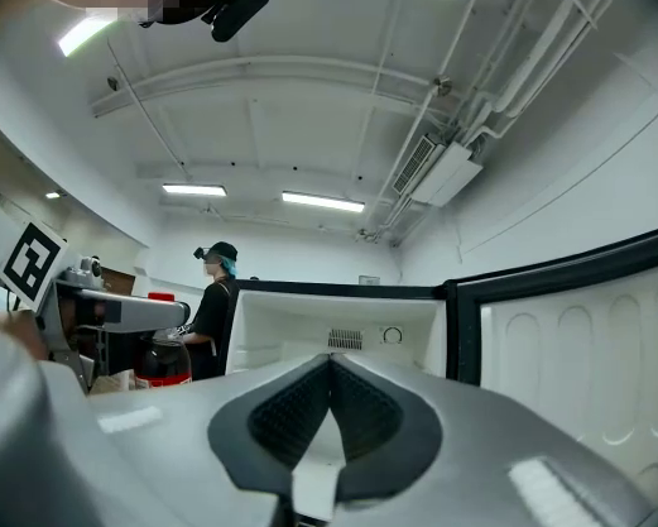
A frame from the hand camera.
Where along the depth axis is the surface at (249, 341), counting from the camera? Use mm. 375 millimeters
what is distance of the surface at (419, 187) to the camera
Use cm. 226.0 centimeters
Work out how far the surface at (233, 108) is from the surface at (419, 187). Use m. 2.666 meters
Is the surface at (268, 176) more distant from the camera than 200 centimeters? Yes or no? Yes
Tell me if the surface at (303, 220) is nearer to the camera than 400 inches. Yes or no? Yes
